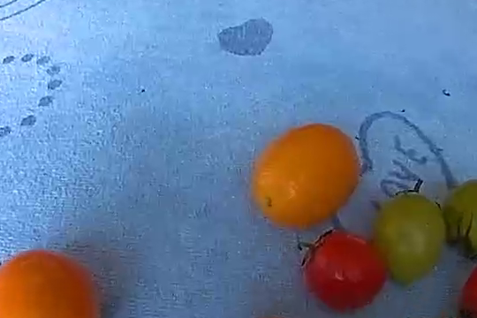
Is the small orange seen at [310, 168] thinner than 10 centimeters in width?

Yes.

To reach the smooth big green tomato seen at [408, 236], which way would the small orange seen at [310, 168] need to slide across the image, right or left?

Right.

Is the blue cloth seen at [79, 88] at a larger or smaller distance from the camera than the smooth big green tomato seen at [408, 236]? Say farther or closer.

Farther.

